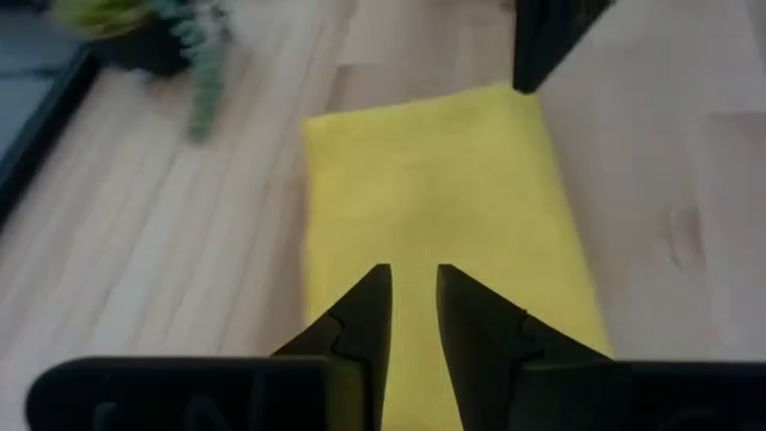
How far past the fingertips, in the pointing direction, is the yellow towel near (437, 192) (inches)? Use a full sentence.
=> Only counting the approach direction, the yellow towel near (437, 192) is forward of the fingertip plane by 5.1 in.
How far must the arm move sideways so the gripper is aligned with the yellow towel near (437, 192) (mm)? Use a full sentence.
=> I need to move sideways to line up with the yellow towel near (437, 192), and the move is 20 mm to the right.
